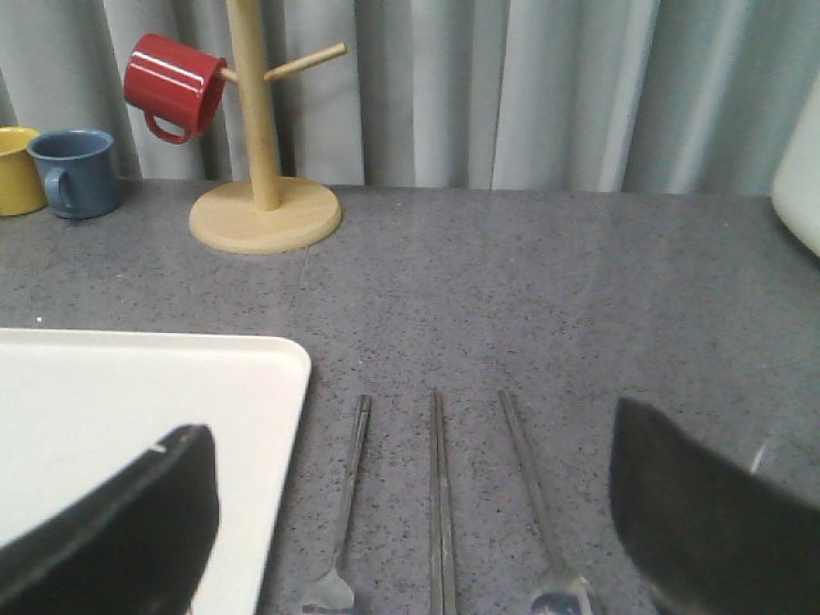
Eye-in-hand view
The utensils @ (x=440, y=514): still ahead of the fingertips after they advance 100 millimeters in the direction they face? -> Yep
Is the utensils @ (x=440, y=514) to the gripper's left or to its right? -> Right
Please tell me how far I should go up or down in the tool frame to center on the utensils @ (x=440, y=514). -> Down by 168 millimeters
